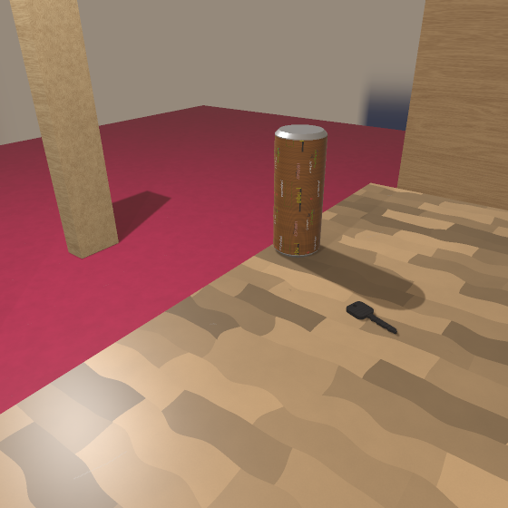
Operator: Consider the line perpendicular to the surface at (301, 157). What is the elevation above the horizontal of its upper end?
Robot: 0 degrees
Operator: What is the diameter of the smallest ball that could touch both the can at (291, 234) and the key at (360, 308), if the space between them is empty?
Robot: 9.6 cm
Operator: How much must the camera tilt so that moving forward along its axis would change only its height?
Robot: 62 degrees
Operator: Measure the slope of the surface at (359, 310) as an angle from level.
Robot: 3 degrees
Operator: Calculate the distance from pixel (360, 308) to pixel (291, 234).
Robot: 11.7 cm
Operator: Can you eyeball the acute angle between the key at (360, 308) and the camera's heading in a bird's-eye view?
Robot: 35 degrees
